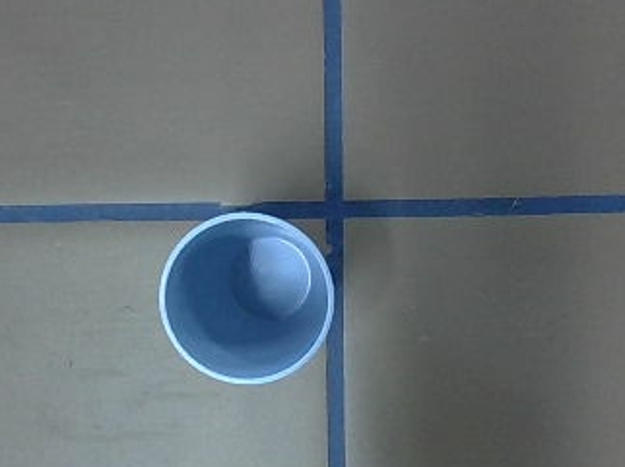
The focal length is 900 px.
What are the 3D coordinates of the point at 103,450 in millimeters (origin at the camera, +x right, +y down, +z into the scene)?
(-120, 125, 515)

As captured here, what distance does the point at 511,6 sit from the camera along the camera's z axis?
1.624 feet

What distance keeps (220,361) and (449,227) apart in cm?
15.4

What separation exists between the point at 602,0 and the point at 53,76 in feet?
0.997

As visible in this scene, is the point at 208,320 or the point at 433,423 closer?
the point at 208,320

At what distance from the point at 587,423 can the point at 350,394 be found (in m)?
0.135

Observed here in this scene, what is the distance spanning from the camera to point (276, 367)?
42.4 centimetres

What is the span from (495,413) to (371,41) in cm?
21.9

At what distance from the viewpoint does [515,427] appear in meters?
0.504

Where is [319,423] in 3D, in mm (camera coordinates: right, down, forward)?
(4, 109, 509)

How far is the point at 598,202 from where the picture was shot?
19.56 inches

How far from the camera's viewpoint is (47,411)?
51.6cm

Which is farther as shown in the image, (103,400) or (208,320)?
(103,400)

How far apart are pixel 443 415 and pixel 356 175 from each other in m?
0.145

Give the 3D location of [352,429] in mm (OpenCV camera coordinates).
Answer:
(23, 112, 508)

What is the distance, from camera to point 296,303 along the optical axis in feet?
1.657

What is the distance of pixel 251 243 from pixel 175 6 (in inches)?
5.36

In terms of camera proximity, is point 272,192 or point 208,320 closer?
point 208,320

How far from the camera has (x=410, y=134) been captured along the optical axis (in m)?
0.500

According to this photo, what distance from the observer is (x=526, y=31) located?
0.495m

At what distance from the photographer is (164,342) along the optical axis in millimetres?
512
